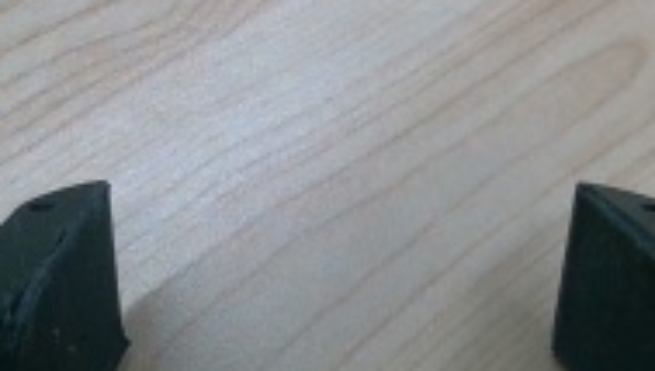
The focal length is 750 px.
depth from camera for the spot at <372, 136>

0.122m

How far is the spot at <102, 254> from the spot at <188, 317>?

0.020m

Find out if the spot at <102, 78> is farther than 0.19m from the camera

Nope

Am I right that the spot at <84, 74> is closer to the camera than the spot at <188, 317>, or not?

Nope

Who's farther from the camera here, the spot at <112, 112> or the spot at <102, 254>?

The spot at <112, 112>

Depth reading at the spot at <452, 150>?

0.121m

